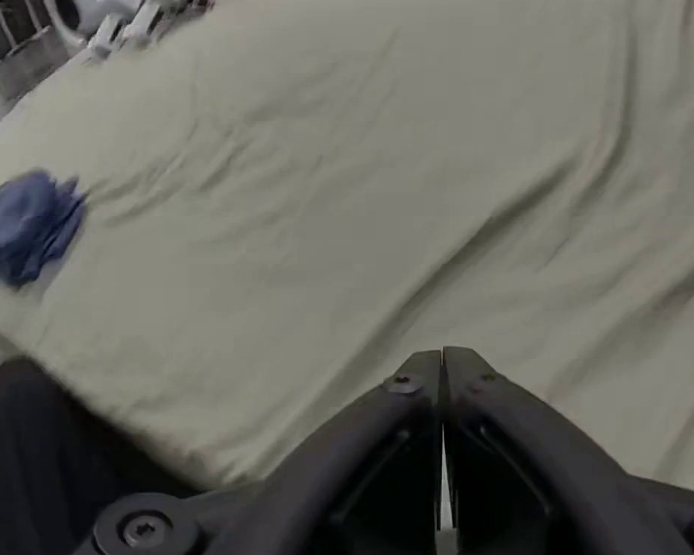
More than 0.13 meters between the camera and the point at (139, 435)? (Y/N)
Y
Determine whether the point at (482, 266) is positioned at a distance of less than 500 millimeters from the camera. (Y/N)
Y
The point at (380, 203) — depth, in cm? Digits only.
35.0
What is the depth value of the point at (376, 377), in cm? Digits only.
26.6
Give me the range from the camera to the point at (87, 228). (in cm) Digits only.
44.7
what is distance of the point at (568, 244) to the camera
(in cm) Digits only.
27.7
